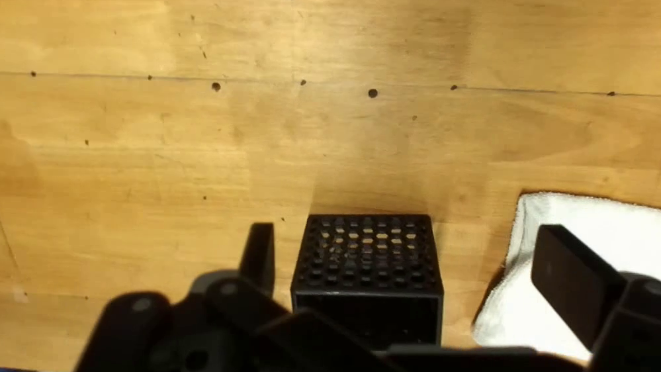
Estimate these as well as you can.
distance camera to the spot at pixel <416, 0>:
44 centimeters
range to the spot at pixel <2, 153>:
56 centimeters
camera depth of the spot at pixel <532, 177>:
51 centimeters
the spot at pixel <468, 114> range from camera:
49 centimeters
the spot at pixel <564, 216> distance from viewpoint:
52 centimeters
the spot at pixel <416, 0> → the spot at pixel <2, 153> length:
50 centimeters
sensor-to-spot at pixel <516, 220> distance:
53 centimeters
